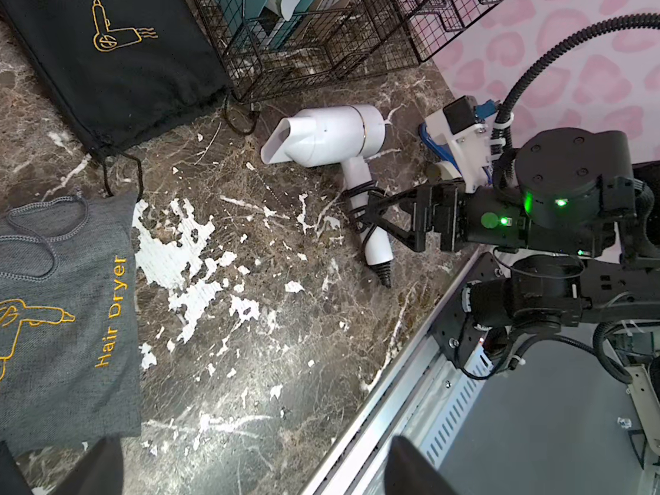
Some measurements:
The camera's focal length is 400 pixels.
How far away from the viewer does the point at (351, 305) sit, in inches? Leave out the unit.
20.6

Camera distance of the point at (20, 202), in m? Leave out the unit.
0.305

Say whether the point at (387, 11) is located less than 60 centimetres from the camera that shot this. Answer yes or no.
no

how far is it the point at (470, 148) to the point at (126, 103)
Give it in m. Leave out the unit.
0.369

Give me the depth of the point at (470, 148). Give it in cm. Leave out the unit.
45.9

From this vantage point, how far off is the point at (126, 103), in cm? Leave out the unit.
37.5

